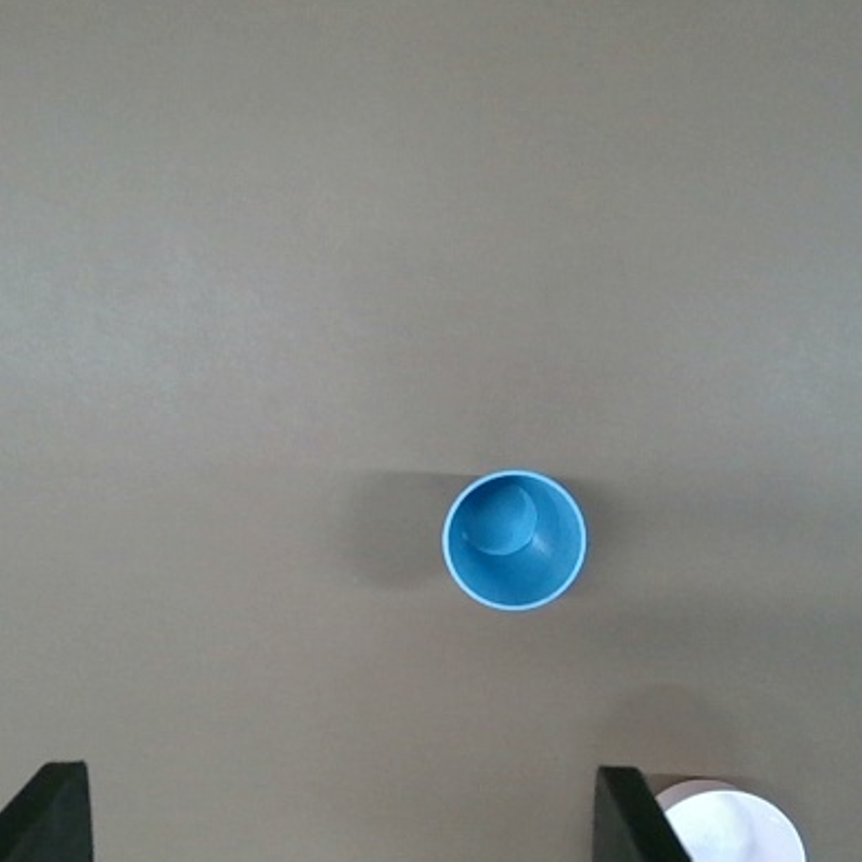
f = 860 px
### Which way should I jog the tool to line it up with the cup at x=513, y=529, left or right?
right

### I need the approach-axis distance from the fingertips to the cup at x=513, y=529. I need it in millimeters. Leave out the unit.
439

